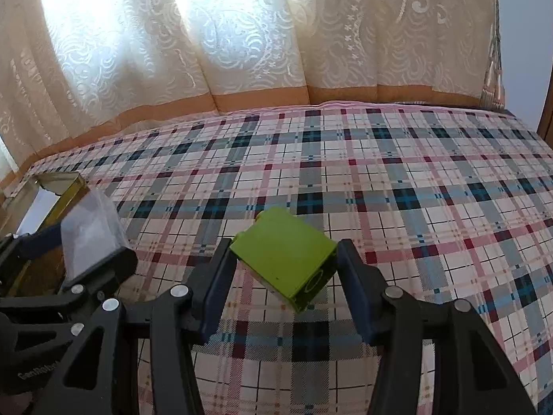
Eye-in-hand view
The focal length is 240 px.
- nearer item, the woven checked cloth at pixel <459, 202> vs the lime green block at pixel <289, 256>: the lime green block
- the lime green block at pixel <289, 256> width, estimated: 4 centimetres
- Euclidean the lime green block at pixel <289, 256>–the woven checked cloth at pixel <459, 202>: 17 centimetres
